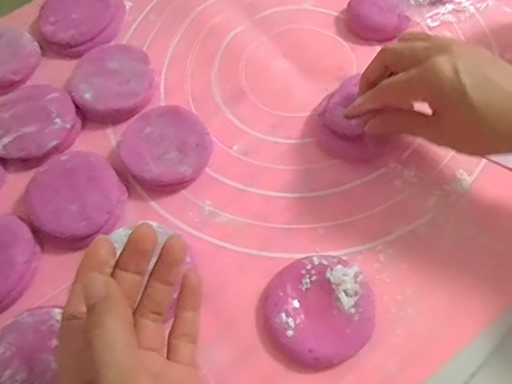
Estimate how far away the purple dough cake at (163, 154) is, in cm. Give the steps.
Endpoints: (195, 115), (136, 181)
True span ≈ 7.2 cm
Span in pixels = √((195 − 136)² + (181 − 115)²) = 89 px
Focal length ≈ 460 px
Distance = focal length × true span / span in pixels = 460 × 7.2 / 89 = 37.2 cm
